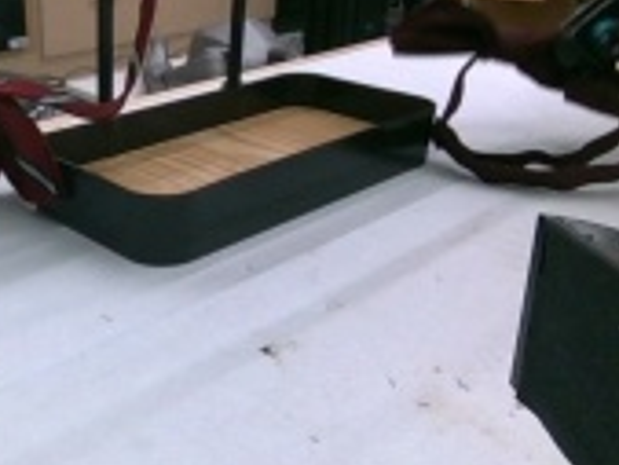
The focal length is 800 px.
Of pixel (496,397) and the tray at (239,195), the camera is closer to pixel (496,397).
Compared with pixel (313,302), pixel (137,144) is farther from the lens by 10.3 cm.
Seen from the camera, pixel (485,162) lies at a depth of 41.2 cm.
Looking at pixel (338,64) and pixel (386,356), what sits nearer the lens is pixel (386,356).
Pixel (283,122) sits 45.2 cm from the camera.
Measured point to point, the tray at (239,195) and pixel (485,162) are 14.5 cm apart.
